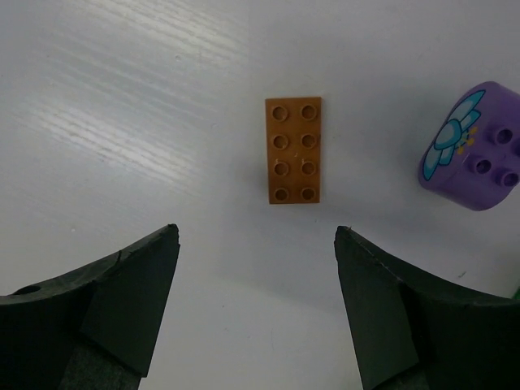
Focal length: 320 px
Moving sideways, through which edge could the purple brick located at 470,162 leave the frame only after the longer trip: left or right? Left.
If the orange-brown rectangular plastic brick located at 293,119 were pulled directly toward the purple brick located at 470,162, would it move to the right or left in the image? Right.
